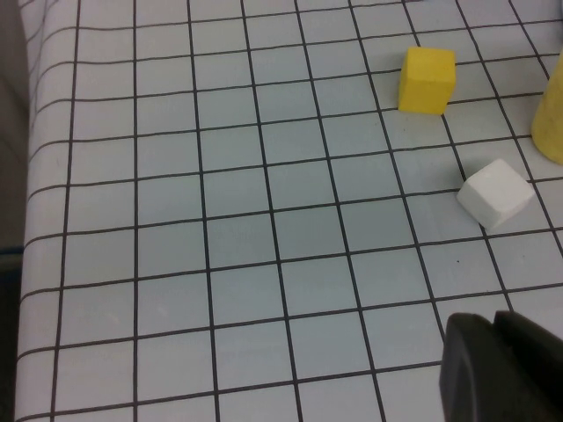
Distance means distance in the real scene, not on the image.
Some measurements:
The straight-line distance between the point at (384,395) and the point at (310,221) is 13.9 cm.
The camera depth at the point at (523,302) is 39.1 cm.
From the lens, the point at (172,337) is about 37.3 cm away.
The point at (258,297) is at a depth of 38.9 cm.
Along the optical axis, the point at (372,198) is offset behind the point at (384,395) by 7.7 cm.
The distance between the lens and the point at (318,249) is 40.9 cm.
